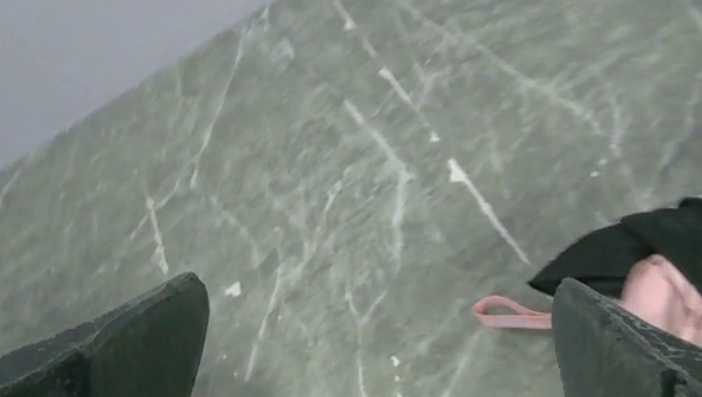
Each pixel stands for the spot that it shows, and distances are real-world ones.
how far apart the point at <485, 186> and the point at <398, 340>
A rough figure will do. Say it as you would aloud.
one hundred nineteen millimetres
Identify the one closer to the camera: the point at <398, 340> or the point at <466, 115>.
the point at <398, 340>
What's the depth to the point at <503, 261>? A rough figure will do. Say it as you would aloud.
three hundred sixty-nine millimetres
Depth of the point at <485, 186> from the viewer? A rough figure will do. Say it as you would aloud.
four hundred one millimetres
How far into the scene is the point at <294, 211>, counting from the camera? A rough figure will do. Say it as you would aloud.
four hundred fifty-one millimetres
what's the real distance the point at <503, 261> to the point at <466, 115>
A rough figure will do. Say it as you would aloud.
one hundred twenty-two millimetres
